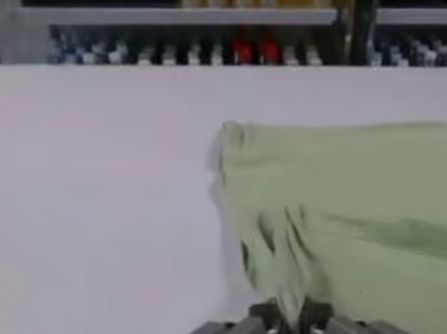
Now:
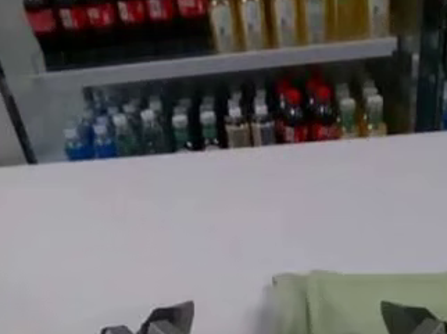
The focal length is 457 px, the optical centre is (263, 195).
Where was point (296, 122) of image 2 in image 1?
hidden
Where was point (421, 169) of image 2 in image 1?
[323, 85]
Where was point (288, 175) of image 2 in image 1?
[235, 82]
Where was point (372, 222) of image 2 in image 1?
[287, 109]
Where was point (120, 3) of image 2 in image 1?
out of view
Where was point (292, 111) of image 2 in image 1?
hidden
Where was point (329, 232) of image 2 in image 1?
[259, 112]
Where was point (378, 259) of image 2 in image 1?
[286, 126]
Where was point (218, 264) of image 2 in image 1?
[187, 124]
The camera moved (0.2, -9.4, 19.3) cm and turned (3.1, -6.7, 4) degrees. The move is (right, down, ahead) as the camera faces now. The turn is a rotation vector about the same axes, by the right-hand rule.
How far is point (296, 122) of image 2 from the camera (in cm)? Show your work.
In image 1: hidden, so can't triangulate
Depth ~ 117.1 cm
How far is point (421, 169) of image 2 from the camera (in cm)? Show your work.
In image 1: (323, 85)
Lens distortion: small
With the camera's turn undone = (323, 85) rotated by (-3.1, 6.7, -4) degrees = (370, 103)
Parallax in y = 103 - 169 = -66 px
Pixels from centre = 103 - 195 = -92 px
Depth = (focal length * move down - pixels from centre * move ahead) / parallax = (457 * (-9.4) - (-92) * 19.3) / (-66) = (-4295.8 - (-1775.6)) / (-66) = -2520.2 / (-66) = 38.2 cm
